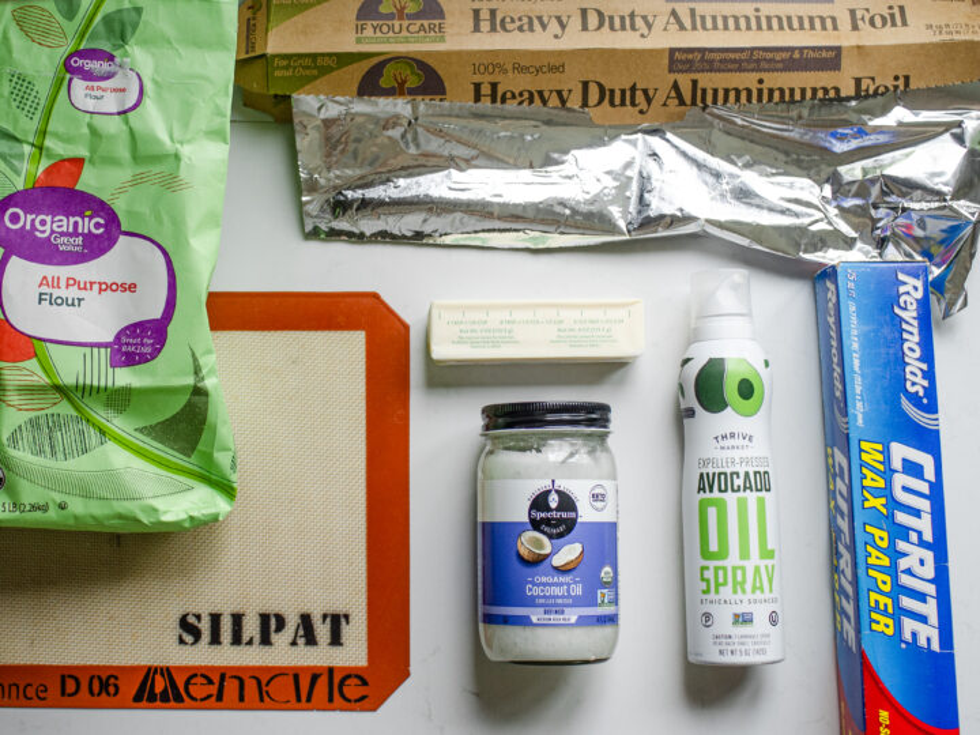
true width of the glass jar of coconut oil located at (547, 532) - 7 centimetres
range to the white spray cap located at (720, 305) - 75 centimetres
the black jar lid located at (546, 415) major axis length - 7 centimetres
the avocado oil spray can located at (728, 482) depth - 74 centimetres
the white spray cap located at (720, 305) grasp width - 3 centimetres
